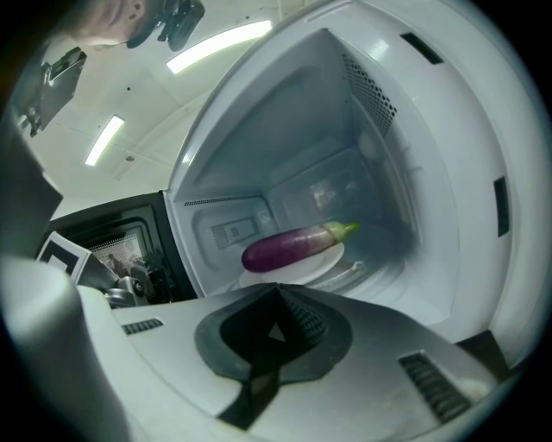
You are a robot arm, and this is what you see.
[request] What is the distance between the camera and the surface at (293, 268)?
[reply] 14.7 cm.
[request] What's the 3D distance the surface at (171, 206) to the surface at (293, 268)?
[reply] 22.2 cm.
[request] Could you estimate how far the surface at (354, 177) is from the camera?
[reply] 24.6 cm.
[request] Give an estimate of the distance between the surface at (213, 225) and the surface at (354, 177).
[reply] 31.7 cm.
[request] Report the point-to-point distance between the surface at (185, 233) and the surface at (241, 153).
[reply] 15.9 cm.
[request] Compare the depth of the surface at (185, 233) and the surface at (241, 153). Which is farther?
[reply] The surface at (185, 233).
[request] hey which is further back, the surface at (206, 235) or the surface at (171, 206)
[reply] The surface at (206, 235).
